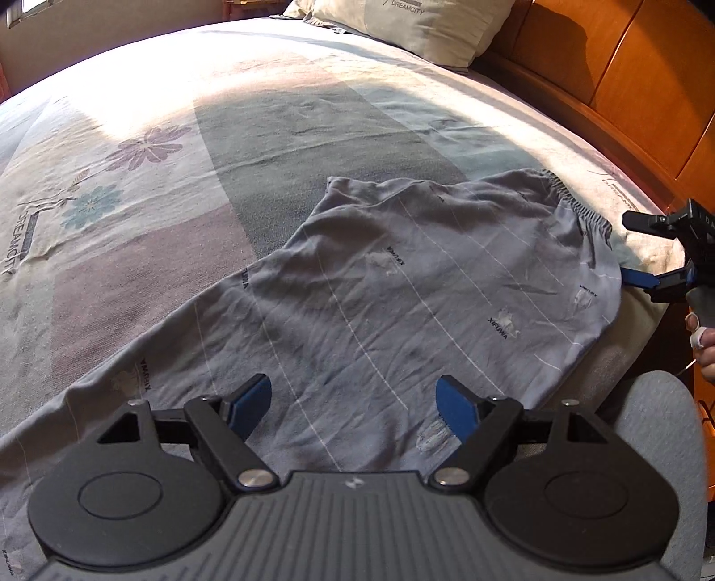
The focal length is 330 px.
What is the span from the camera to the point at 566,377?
20.5cm

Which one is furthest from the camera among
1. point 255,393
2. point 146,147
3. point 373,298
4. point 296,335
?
point 146,147

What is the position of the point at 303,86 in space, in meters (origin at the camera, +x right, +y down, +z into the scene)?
(-0.077, -0.329, 0.431)

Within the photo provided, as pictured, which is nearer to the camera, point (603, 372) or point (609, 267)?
point (603, 372)

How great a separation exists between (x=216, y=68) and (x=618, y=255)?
715mm

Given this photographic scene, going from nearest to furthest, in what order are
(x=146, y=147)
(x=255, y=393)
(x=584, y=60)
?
(x=255, y=393) → (x=146, y=147) → (x=584, y=60)

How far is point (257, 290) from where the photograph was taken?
0.200 meters

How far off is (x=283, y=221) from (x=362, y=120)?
219 millimetres

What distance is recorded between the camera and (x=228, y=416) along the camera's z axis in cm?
10.2

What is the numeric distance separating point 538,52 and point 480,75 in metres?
0.181

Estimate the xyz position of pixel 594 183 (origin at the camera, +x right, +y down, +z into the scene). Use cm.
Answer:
(38.1, -18.7, 40.2)

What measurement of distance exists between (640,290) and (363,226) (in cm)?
33.4

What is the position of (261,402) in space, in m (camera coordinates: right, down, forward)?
(-0.039, 0.043, 0.133)

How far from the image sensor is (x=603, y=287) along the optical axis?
254 millimetres

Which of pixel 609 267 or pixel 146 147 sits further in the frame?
pixel 146 147

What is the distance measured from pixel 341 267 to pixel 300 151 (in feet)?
0.548

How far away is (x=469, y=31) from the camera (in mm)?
559

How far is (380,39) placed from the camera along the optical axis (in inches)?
28.79

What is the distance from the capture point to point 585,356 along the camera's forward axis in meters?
0.221

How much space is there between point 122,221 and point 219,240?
10.4 cm

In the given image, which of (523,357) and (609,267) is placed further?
(609,267)

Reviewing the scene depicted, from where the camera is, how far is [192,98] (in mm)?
383

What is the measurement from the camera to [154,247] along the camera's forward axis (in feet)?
0.732
